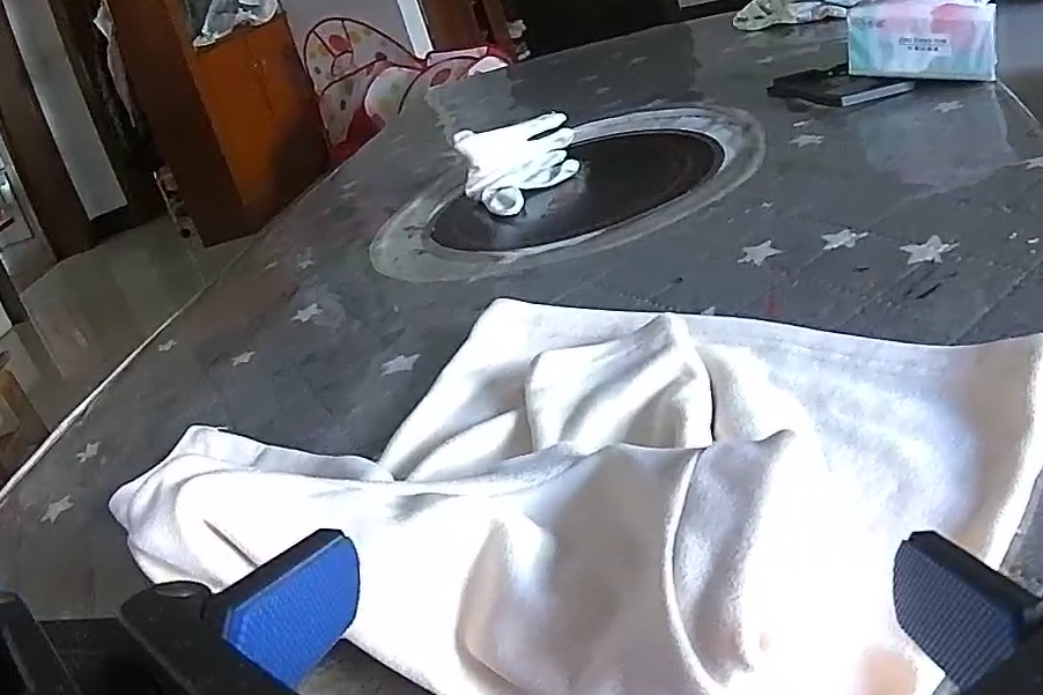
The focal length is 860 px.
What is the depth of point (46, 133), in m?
3.917
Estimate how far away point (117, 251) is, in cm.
394.6
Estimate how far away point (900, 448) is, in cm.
29.2
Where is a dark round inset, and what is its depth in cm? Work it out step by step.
Pixel: (635, 175)
Opposite edges: (442, 247), (711, 138)
Size in pixels = sqrt((711 - 442)^2 + (247 - 138)^2) = 290 px
Actual size ≈ 22.7 cm
Distance = focal length * actual size / size in pixels = 860 * 22.7 / 290 = 67.3 cm
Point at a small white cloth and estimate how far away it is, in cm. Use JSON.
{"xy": [512, 159], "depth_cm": 69.4}
